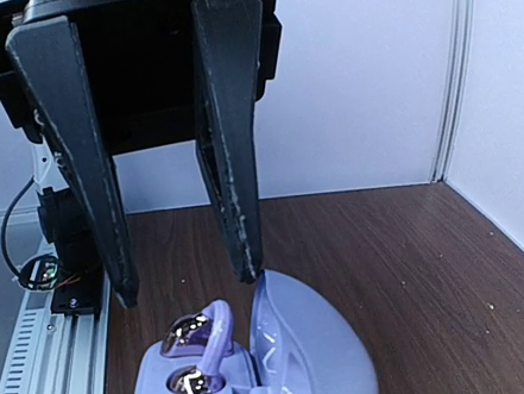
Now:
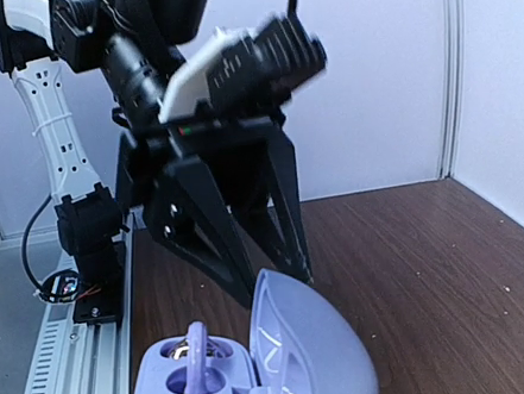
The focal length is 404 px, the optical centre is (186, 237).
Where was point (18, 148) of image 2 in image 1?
[3, 125]
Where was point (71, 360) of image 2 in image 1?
[47, 352]
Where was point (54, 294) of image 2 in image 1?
[32, 281]
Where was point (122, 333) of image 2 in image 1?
[100, 327]
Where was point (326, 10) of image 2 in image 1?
[331, 2]
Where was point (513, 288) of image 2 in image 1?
[497, 306]
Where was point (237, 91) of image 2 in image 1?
moved
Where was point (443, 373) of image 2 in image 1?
[420, 391]
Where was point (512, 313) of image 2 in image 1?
[494, 333]
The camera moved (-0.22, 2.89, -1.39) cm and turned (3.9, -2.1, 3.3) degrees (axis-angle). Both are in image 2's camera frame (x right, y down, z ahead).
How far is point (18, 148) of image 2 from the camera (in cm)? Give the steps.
In image 1: (3, 125)
Lens distortion: too large to triangulate
Depth ≈ 70.0 cm
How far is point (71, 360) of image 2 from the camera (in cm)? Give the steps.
In image 1: (47, 352)
Lens distortion: too large to triangulate
Depth ≈ 46.7 cm
